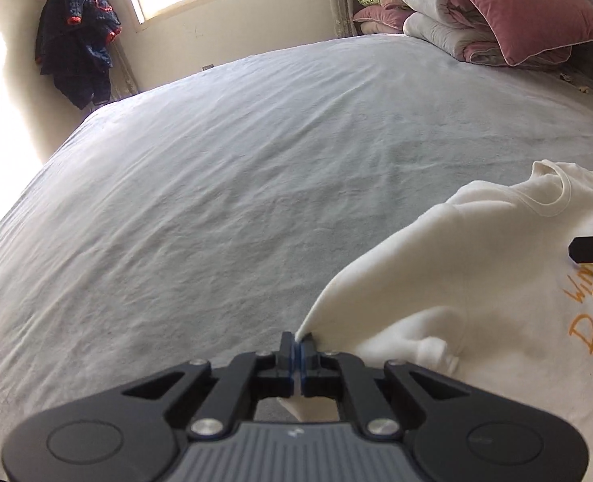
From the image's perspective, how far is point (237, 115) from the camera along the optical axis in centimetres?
53.4

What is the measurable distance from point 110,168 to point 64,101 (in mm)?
1753

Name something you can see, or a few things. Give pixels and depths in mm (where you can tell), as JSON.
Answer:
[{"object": "dark jacket", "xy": [77, 44]}, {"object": "white sweatshirt", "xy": [478, 274], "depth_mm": 160}, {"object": "grey bed sheet", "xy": [217, 194], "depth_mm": 337}]

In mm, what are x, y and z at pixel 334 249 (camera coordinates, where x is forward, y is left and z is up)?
(243, -31, -7)

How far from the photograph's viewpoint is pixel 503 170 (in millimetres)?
282

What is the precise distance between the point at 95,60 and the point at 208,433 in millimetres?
2274

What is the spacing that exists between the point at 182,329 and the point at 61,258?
27.9cm

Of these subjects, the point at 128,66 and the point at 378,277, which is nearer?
the point at 378,277

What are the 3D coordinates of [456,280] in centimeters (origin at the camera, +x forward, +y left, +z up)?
(15.4, -9.2, -2.1)

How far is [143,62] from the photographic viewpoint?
6.011 ft

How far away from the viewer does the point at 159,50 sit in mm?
1796

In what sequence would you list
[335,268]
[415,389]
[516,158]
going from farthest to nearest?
[516,158] > [335,268] > [415,389]

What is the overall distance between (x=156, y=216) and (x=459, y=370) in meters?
0.344

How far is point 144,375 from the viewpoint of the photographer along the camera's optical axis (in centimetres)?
18.9

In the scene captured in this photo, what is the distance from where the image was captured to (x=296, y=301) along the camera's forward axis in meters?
0.213

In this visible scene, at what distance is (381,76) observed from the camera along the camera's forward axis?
22.78 inches

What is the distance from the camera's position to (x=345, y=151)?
14.00 inches

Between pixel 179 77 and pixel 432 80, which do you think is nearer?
pixel 432 80
